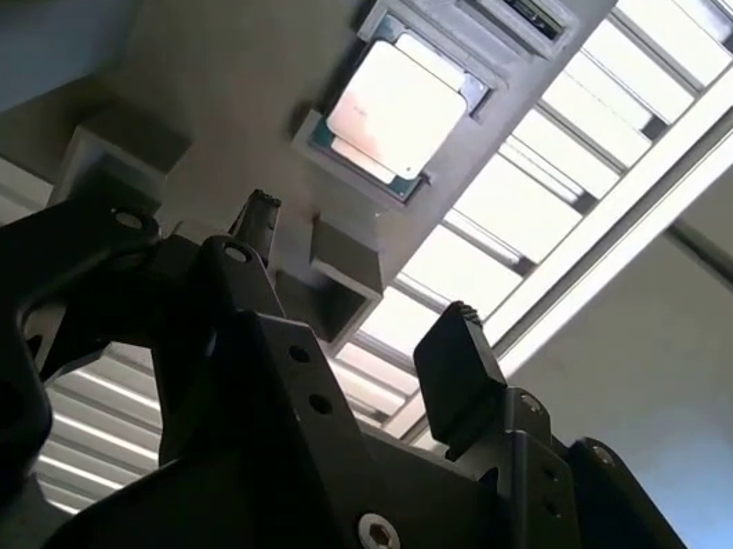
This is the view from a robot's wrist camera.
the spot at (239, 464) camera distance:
0.074 m
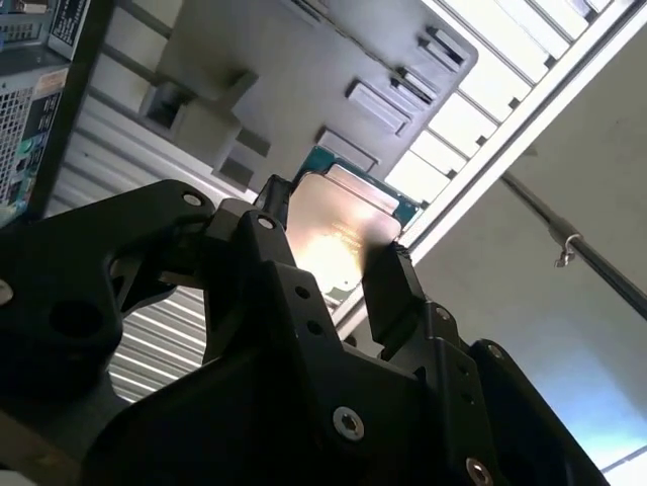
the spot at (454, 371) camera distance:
0.088 m
